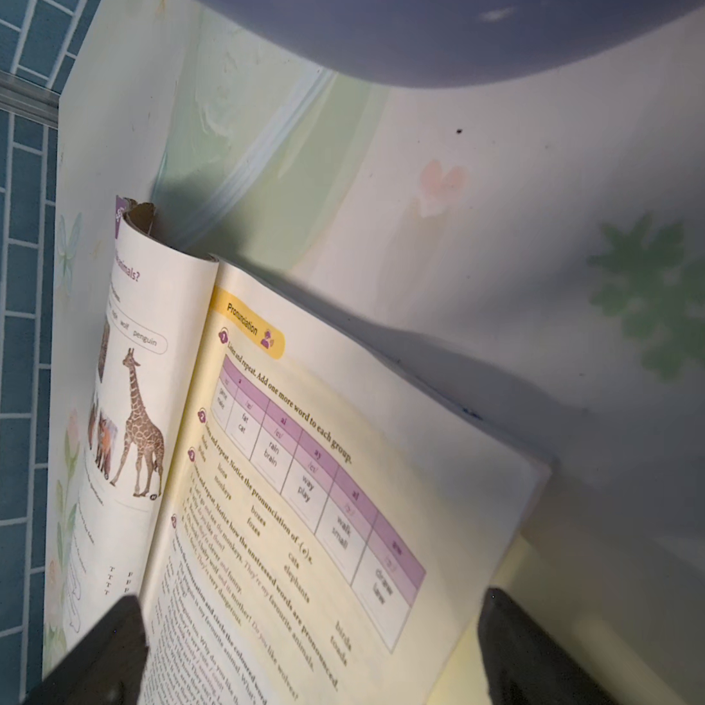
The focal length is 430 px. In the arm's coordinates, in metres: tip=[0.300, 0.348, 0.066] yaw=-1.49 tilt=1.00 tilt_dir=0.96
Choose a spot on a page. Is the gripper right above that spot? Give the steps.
Page: pixel (342, 515)
Spot straight below the gripper: (434, 558)
Offset right in the image ≈ -0.032 m
Offset up in the image ≈ 0.007 m
Image right, in the arm's axes = (cos(yaw), sin(yaw)) = (cos(-1.49), sin(-1.49)) = (0.081, -0.997)
Image up, in the arm's axes = (-sin(yaw), cos(yaw)) = (0.997, 0.081)
Move = offset right · image right + offset up · image up = -0.032 · (0.081, -0.997) + 0.007 · (0.997, 0.081) = (0.004, 0.032) m
New position = tip + move = (0.300, 0.348) + (0.004, 0.032) = (0.304, 0.380) m
Distance to move = √(0.004² + 0.032²) = 0.032 m
Lined up (within 0.02 m)? 0.032 ≥ 0.02, so no
